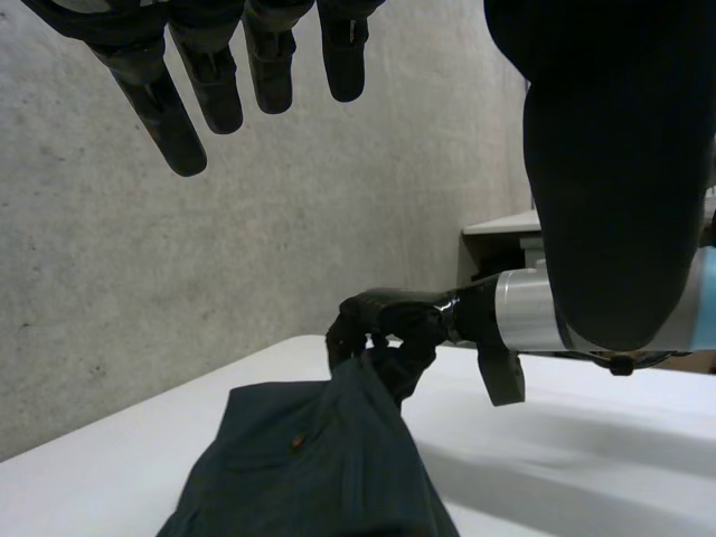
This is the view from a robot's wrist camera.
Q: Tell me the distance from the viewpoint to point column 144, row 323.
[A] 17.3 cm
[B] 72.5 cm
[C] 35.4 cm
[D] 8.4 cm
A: B
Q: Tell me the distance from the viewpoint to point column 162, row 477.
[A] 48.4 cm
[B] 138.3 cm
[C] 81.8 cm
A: A
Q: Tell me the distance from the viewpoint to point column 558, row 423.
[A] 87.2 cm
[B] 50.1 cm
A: B
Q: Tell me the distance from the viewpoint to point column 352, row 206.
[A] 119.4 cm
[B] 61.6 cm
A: A
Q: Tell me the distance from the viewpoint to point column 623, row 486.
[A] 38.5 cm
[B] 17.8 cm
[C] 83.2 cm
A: A
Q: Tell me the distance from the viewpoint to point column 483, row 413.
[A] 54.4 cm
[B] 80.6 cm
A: A
